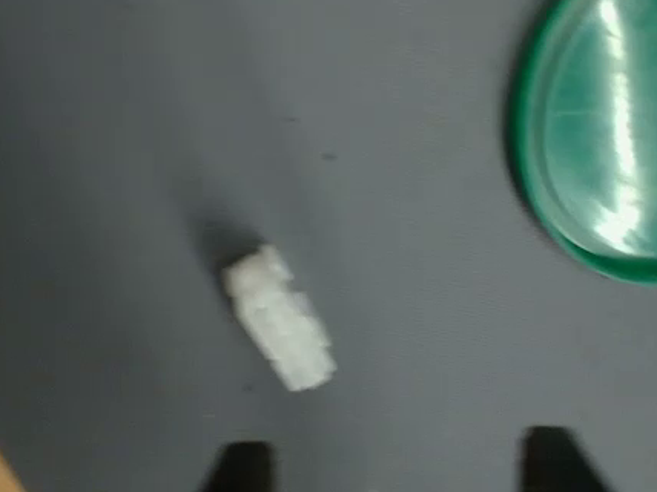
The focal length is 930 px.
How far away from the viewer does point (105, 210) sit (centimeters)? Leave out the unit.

20.0

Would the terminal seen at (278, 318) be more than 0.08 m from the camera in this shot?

Yes

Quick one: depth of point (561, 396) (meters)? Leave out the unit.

0.237

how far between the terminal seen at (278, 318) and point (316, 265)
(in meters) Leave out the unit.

0.021

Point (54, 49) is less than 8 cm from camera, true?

No

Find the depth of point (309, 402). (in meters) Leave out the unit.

0.224

